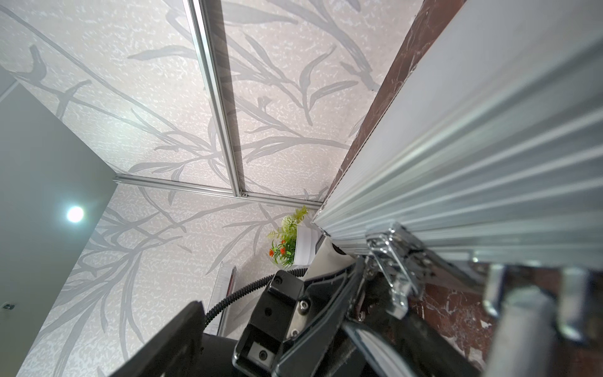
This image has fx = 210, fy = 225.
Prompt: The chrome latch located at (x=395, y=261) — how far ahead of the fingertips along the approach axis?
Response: About 0.007 m, forward only.

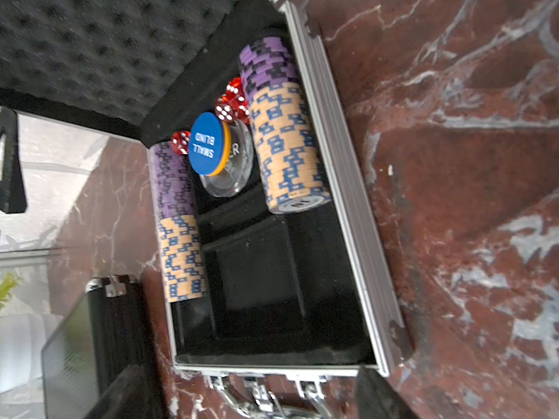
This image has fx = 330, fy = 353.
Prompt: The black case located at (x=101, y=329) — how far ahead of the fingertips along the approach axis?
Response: About 0.202 m, forward only.

